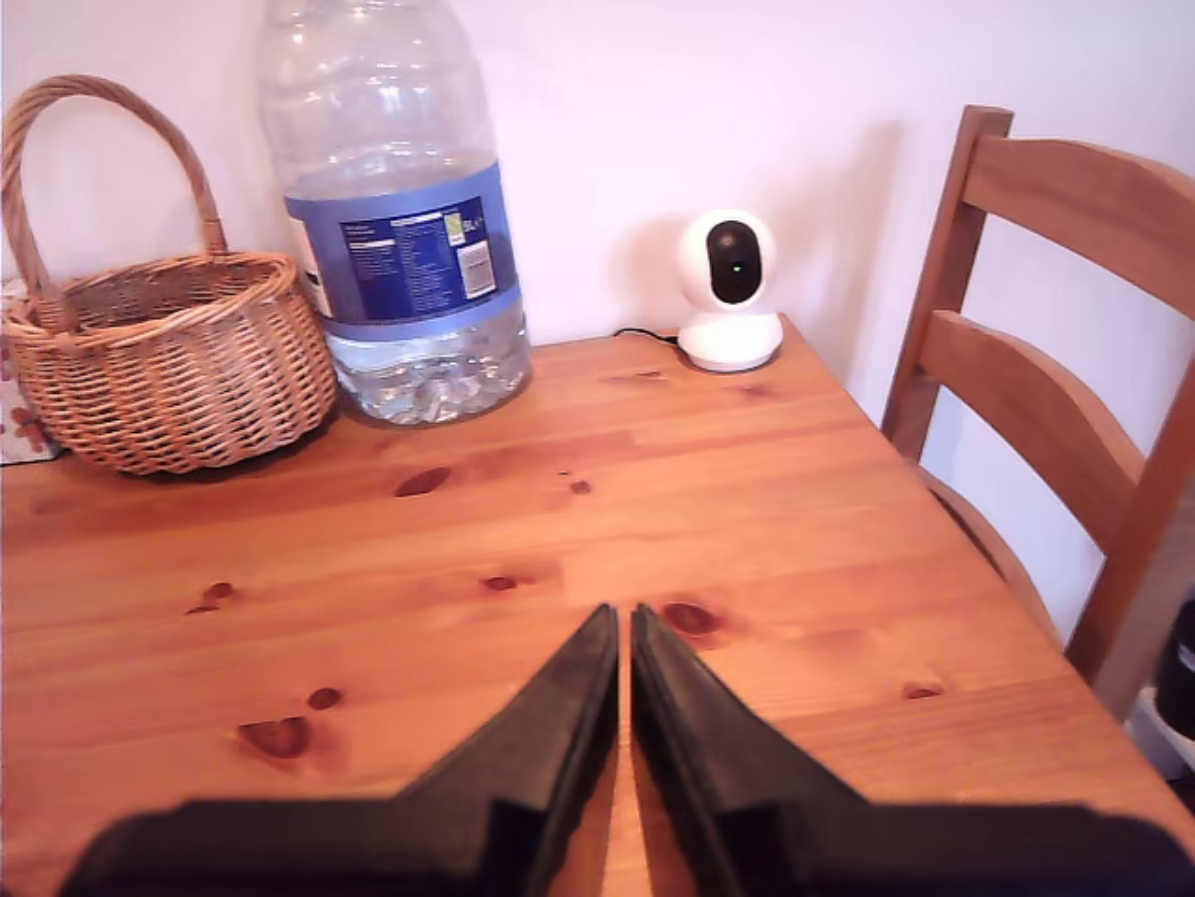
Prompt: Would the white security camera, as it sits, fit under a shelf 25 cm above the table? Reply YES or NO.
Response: YES

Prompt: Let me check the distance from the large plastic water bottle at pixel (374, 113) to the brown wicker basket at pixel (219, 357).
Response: about 19.2 cm

